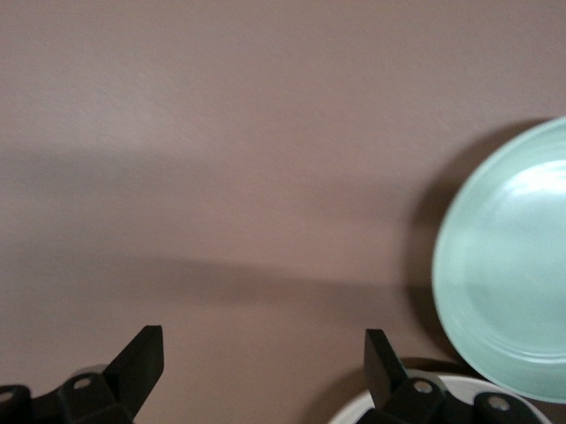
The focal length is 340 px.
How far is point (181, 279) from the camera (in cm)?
25.9
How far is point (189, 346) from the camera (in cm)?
26.8
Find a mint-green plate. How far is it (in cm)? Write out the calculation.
Pixel: (500, 252)
Edge pixels: (499, 149), (499, 384)
Apparent span = 384 − 149 = 235 px
True span ≈ 16.3 cm
Depth = focal length × true span / apparent span = 340 × 16.3 / 235 = 23.6 cm
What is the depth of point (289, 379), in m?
0.270
